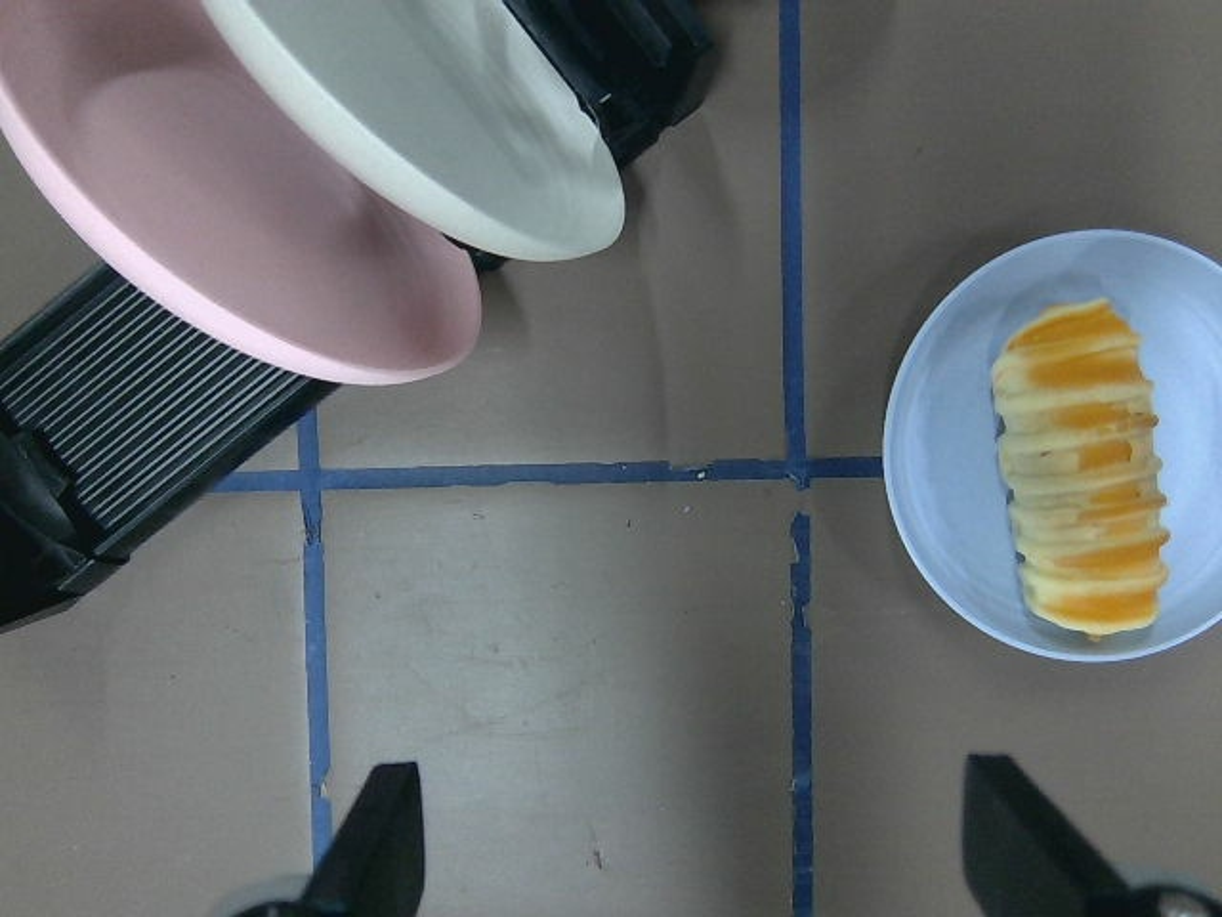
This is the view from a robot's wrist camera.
Q1. Along its longest axis, how long is the bread at (1083, 470) (centimetres)?
A1. 15.3

Q2. Distance from the plate at (938, 442) to the bread at (1083, 470) (centimetres)?
A2. 6.5

